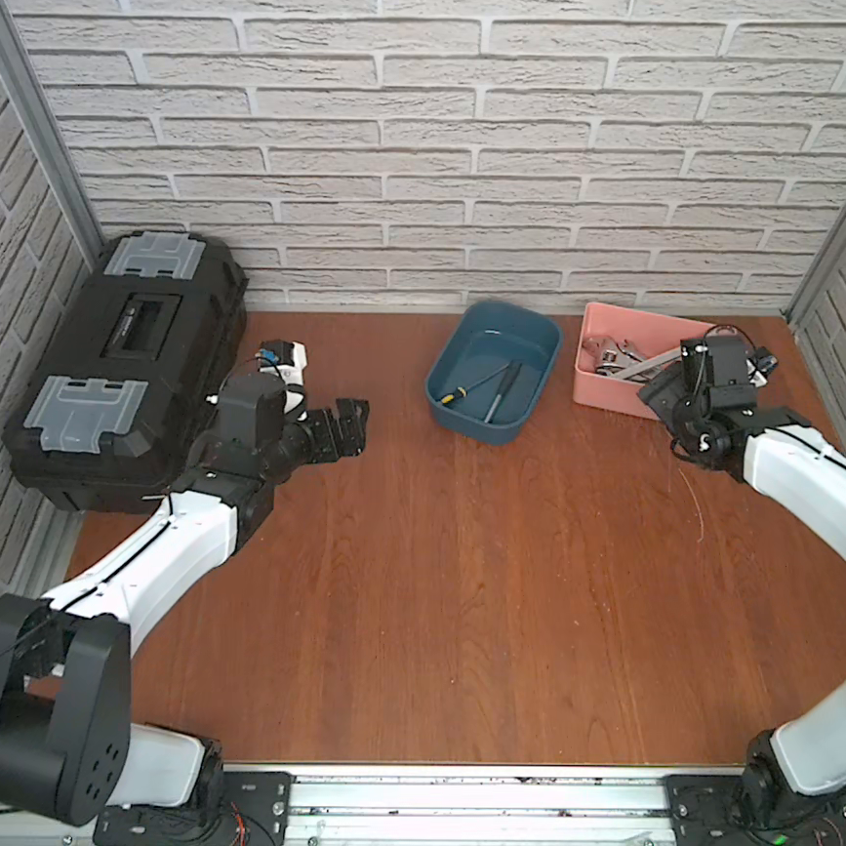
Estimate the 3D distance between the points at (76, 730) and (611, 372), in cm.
89.2
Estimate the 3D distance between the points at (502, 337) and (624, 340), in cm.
20.1
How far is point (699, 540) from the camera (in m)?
0.963
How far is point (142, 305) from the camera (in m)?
0.991
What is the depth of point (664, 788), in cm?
77.2
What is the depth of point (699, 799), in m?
0.758
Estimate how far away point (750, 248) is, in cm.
116.6
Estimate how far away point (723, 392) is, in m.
0.719
